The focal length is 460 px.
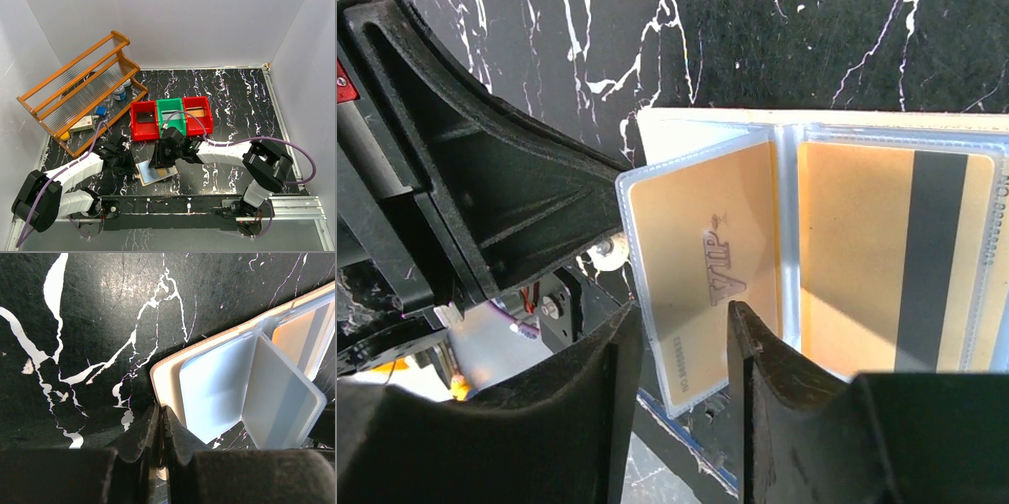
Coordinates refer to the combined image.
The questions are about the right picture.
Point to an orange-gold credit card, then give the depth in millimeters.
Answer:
(707, 272), 148 millimeters

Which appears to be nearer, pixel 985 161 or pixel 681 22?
pixel 985 161

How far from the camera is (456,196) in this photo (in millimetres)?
157

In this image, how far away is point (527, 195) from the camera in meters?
0.17

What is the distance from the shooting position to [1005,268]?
114mm

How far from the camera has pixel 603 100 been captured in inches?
8.54

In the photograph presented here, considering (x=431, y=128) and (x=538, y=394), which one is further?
(x=431, y=128)

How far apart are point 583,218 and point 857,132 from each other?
4.15 inches

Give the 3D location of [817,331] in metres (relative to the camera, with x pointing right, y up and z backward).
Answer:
(0.054, -0.030, -0.167)

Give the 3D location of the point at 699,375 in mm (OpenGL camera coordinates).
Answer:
(10, -44, -163)

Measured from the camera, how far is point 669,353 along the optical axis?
151 millimetres

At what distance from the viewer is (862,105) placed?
0.428 ft

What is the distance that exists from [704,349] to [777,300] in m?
0.04

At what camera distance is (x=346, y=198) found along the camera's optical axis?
0.14 m

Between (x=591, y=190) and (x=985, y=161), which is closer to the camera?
(x=985, y=161)

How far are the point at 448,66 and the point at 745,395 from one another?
147 mm

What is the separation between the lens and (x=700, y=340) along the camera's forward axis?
0.16 m

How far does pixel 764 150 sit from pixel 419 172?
109mm
